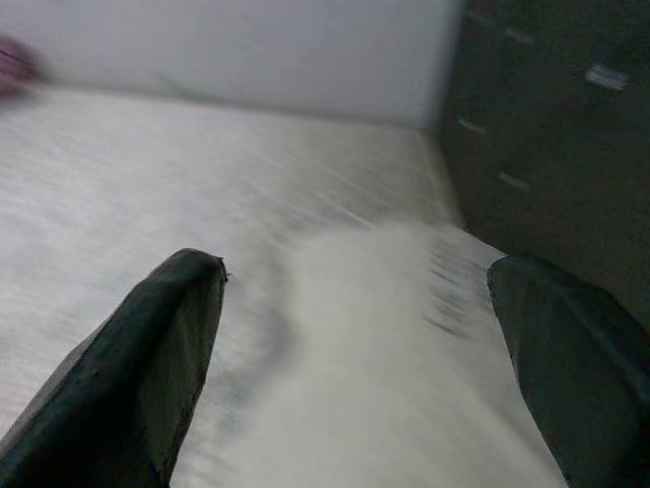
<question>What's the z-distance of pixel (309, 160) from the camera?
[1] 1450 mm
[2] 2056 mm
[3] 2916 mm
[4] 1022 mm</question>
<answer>[4] 1022 mm</answer>
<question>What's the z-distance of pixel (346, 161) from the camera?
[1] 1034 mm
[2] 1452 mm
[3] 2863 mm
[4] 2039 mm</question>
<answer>[1] 1034 mm</answer>
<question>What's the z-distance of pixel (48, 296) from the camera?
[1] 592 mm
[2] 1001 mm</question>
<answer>[1] 592 mm</answer>
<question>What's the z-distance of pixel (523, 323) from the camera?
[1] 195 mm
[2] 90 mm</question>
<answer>[2] 90 mm</answer>
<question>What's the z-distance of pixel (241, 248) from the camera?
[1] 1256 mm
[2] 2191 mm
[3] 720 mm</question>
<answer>[3] 720 mm</answer>
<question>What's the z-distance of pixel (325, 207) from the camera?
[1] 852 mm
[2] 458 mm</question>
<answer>[1] 852 mm</answer>
